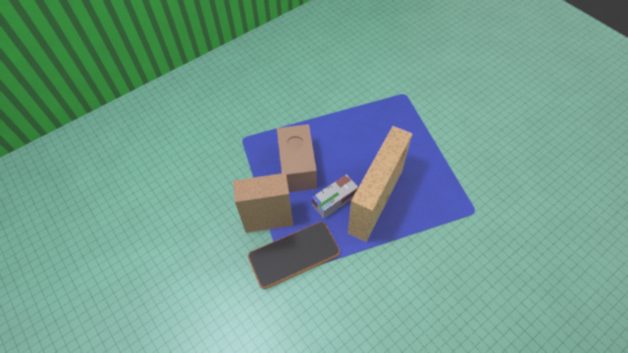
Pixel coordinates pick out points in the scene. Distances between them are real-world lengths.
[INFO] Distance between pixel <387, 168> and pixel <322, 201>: 13 centimetres
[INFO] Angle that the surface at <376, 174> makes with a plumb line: 90 degrees
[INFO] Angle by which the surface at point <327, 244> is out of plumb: 90 degrees
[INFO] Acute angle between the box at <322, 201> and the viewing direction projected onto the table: 55 degrees
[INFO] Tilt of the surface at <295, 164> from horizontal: 0 degrees
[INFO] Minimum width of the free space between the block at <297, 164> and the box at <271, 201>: 3 centimetres
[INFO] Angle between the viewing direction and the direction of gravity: 32 degrees
